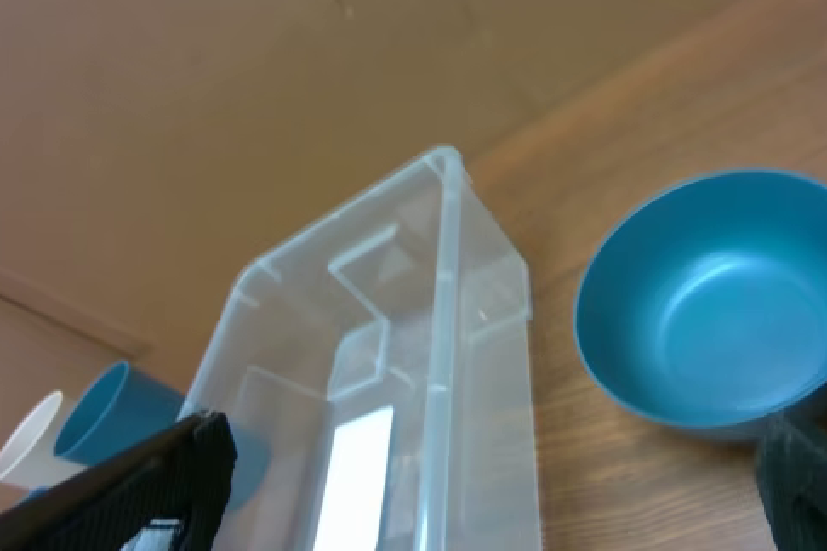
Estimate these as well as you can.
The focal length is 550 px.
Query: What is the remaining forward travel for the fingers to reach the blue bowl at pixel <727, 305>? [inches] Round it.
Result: 9 in
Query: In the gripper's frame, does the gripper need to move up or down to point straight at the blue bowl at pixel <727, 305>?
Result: Down
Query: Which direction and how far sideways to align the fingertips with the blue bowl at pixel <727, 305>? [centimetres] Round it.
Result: Right 15 cm
